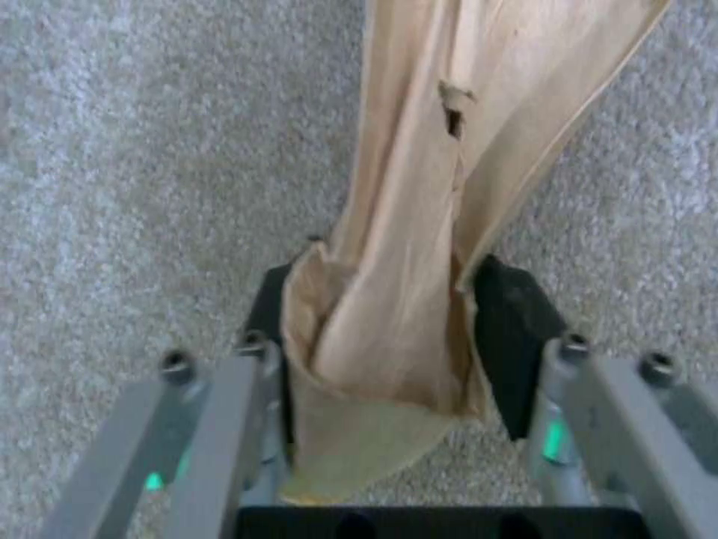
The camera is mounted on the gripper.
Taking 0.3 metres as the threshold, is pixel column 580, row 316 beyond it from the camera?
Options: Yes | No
No
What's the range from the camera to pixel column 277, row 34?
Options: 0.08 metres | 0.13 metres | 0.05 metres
0.13 metres
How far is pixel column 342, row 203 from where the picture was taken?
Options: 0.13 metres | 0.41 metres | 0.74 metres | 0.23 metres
0.13 metres
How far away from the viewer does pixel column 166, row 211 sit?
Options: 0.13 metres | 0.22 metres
0.13 metres
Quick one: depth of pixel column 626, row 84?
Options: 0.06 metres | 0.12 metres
0.12 metres
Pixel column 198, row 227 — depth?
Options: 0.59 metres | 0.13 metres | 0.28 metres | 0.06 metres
0.13 metres
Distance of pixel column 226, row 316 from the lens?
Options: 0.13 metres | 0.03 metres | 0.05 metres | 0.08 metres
0.13 metres
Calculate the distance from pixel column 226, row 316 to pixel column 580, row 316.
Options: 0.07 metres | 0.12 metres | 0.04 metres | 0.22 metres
0.12 metres
